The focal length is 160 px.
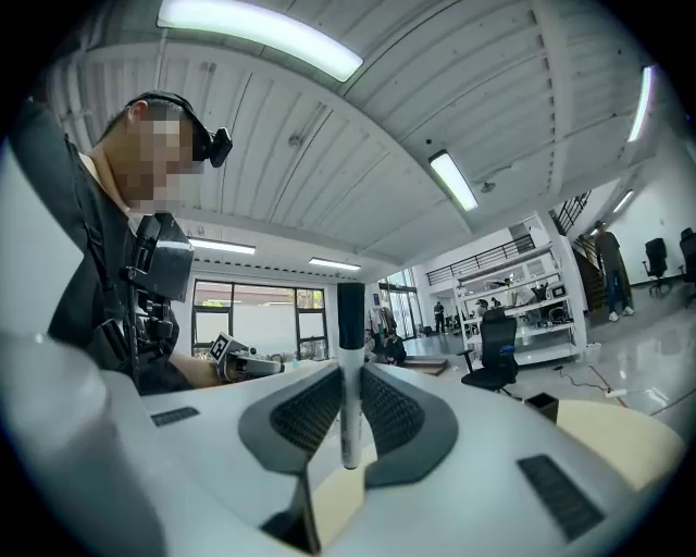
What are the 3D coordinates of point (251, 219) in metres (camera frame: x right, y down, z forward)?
(-1.451, -0.922, 2.130)

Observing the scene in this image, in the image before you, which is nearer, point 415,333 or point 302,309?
point 302,309

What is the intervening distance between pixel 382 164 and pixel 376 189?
380mm

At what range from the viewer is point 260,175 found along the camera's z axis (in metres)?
1.501

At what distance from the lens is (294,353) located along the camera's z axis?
405.1 cm

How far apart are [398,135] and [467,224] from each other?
2108 mm

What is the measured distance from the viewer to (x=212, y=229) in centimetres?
211.0

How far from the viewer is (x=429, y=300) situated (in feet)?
18.651

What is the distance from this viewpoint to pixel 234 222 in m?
1.962

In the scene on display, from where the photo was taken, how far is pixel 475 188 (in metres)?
1.883

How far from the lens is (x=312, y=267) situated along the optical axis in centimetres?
418.3

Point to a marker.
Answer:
(349, 381)

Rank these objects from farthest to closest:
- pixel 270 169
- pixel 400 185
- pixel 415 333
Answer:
pixel 415 333, pixel 400 185, pixel 270 169

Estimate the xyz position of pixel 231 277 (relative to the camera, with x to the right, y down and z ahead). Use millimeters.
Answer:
(-2924, -95, 3527)

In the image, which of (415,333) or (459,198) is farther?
(415,333)

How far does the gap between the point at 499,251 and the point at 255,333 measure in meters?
9.302

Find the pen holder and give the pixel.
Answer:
(542, 406)

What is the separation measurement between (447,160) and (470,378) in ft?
7.278

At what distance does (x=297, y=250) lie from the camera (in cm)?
325.8
